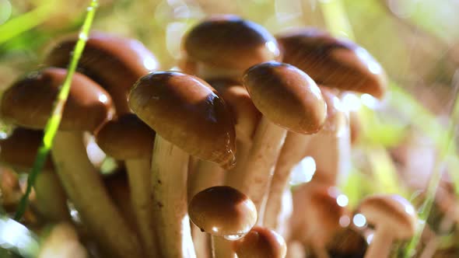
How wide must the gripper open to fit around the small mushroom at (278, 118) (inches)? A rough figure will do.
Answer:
1 inch.
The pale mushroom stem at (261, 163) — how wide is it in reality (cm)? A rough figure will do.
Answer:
1 centimetre.
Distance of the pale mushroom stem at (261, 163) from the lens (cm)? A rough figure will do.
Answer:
25 centimetres.
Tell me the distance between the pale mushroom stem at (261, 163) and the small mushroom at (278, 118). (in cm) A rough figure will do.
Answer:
4 centimetres.
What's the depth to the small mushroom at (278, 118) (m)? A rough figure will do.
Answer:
0.21 metres.
